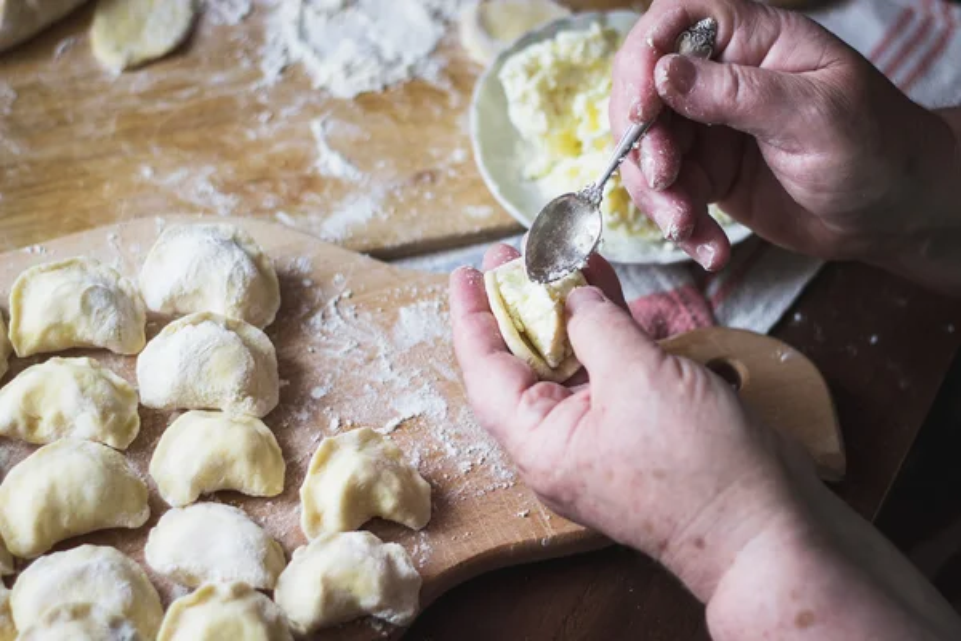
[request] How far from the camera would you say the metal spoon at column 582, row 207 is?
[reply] Roughly 0.558 m
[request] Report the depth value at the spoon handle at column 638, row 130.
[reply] Roughly 0.549 m
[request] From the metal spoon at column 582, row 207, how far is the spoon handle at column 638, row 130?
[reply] Roughly 0.037 m
